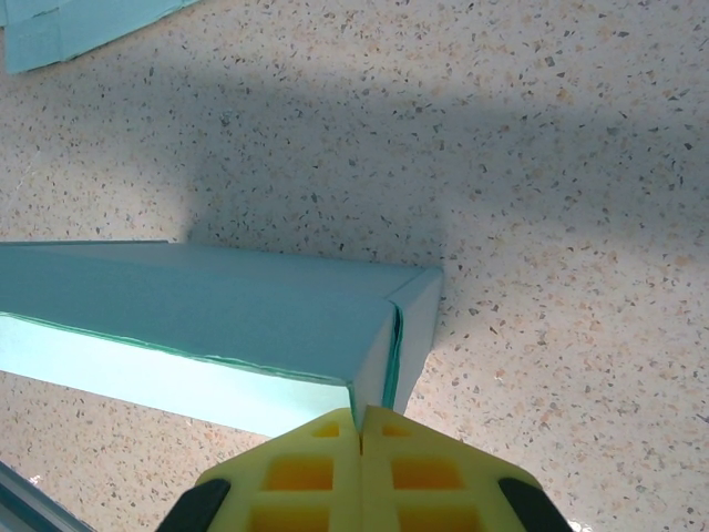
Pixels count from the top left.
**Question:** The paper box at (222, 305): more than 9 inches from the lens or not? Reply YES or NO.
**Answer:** NO.

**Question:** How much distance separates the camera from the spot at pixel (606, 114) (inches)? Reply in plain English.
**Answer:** The spot at pixel (606, 114) sits 7.0 inches from the camera.

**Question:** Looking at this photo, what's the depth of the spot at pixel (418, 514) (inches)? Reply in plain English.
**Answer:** Measured from the camera, the spot at pixel (418, 514) is 2.3 inches away.

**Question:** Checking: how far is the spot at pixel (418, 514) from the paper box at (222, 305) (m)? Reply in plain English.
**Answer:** The distance of the spot at pixel (418, 514) from the paper box at (222, 305) is about 0.072 meters.

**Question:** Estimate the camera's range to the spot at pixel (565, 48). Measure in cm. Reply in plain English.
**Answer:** The camera is separated from the spot at pixel (565, 48) by 18.3 centimeters.

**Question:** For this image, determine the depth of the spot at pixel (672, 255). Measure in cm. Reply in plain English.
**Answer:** The spot at pixel (672, 255) appears at a camera distance of 17.2 centimeters.

